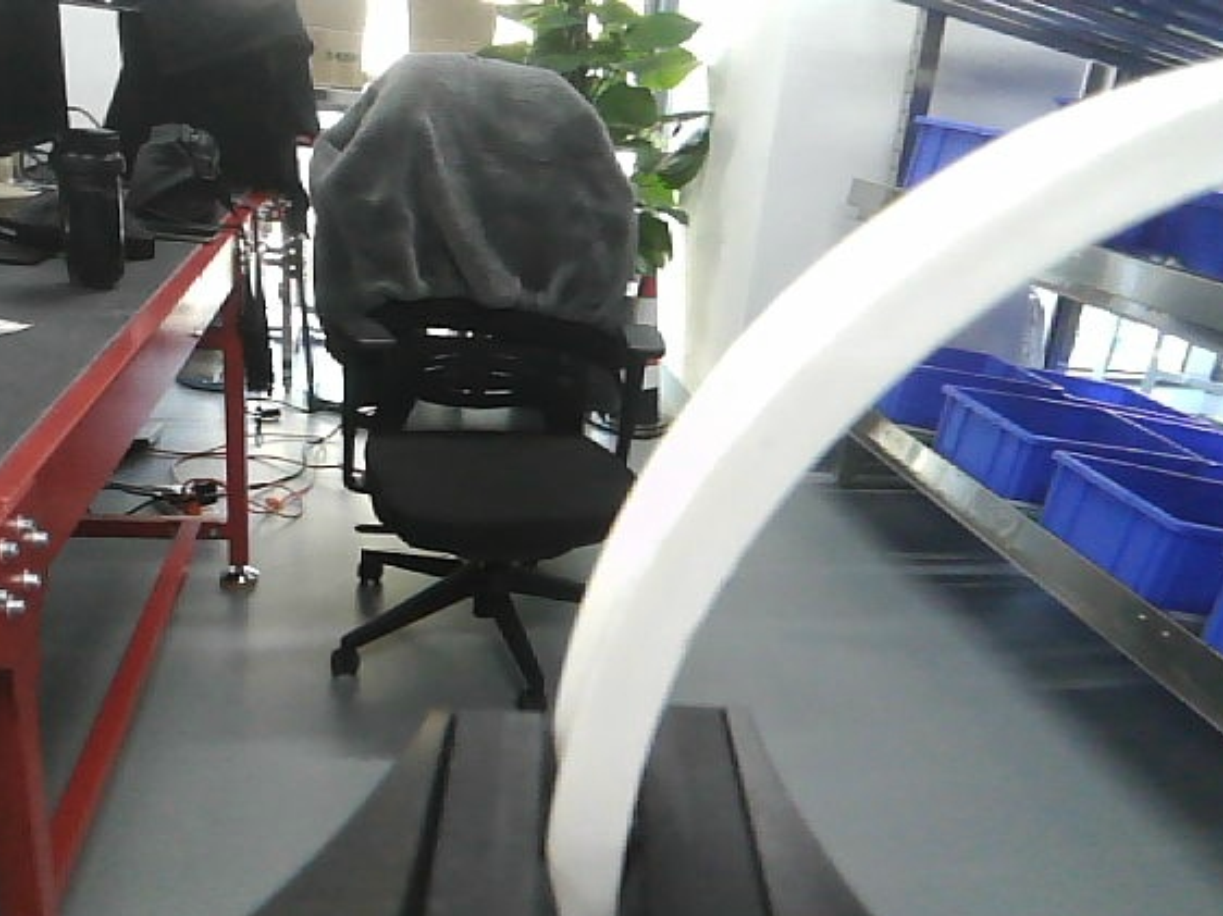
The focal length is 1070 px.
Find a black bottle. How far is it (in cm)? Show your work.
Pixel: (94, 207)
Endpoints: (88, 131), (92, 287)
Size in pixels = √((92 - 88)² + (287 - 131)²) = 156 px
Physical size ≈ 20.9 cm
Depth = focal length · physical size / size in pixels = 1070 · 20.9 / 156 = 143.4 cm
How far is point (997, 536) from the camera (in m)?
2.210
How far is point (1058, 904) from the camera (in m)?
1.660
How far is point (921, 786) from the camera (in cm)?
189.6
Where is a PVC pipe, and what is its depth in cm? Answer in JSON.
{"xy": [875, 316], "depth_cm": 7.7}
